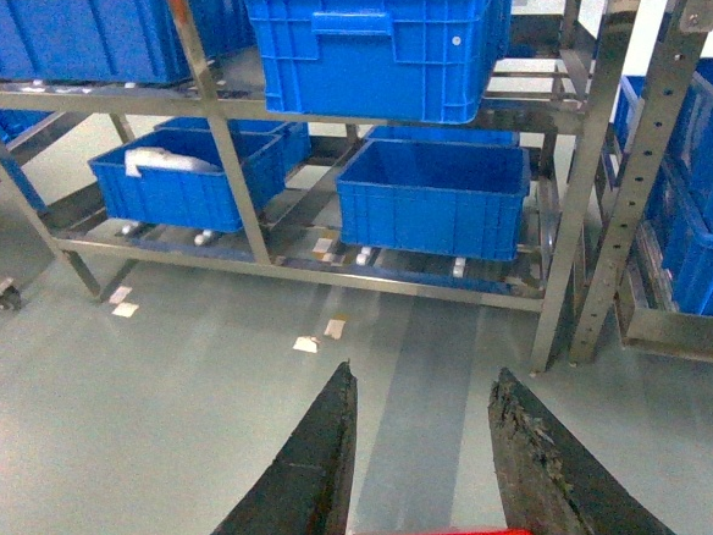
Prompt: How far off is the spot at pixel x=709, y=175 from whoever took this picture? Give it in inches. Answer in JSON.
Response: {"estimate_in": 29.8}

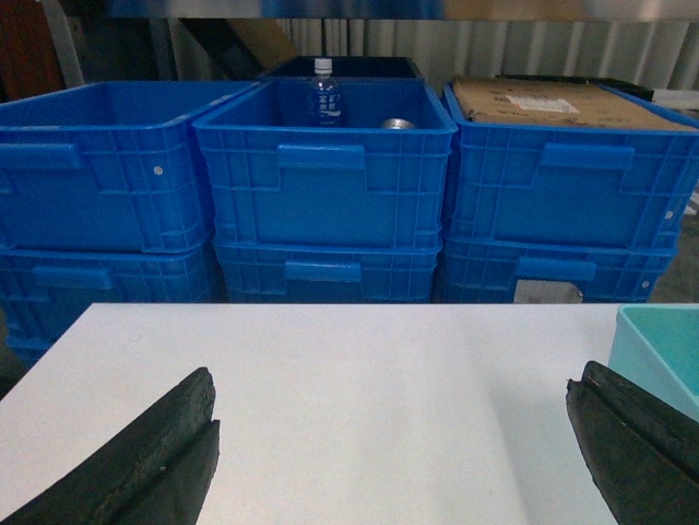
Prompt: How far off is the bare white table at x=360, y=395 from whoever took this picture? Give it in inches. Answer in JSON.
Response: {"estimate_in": 17.3}

